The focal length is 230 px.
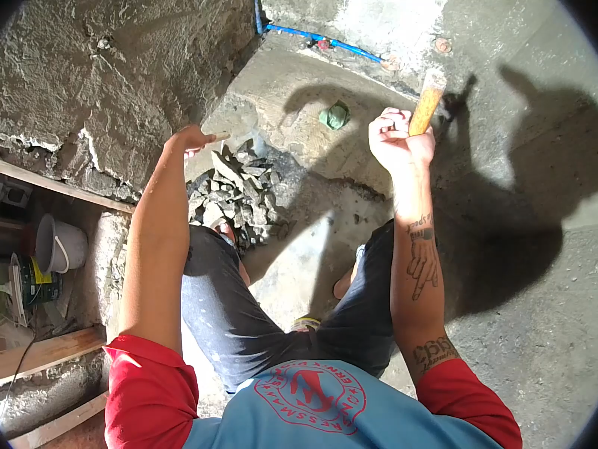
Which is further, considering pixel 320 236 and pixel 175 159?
pixel 320 236

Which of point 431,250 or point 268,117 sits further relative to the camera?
point 268,117

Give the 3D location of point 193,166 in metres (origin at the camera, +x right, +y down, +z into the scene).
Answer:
(-0.417, -0.234, 0.832)

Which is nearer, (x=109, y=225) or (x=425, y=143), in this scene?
(x=425, y=143)

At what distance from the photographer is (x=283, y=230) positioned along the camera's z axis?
0.793 meters

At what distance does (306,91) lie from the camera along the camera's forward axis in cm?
83.8

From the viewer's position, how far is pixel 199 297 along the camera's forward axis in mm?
301

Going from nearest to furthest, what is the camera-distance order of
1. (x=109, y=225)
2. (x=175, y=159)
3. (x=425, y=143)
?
(x=425, y=143) < (x=175, y=159) < (x=109, y=225)

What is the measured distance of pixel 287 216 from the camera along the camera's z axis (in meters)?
0.813

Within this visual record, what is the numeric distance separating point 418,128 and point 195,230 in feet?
1.214

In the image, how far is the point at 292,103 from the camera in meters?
0.835

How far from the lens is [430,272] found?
0.931 feet

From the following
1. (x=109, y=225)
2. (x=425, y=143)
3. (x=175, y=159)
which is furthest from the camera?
(x=109, y=225)

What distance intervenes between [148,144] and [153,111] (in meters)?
0.115

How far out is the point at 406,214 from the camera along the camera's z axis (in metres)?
0.290

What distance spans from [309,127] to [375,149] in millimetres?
571

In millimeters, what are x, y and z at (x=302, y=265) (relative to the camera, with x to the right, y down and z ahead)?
(14, 141, 794)

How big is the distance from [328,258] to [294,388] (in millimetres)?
527

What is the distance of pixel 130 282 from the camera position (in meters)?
0.189

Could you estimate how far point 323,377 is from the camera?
28.1 centimetres

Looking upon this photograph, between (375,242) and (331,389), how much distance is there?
0.260 m

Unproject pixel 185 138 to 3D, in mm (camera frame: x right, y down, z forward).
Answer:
(-219, -168, 385)

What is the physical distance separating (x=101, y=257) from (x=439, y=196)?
139.1 cm
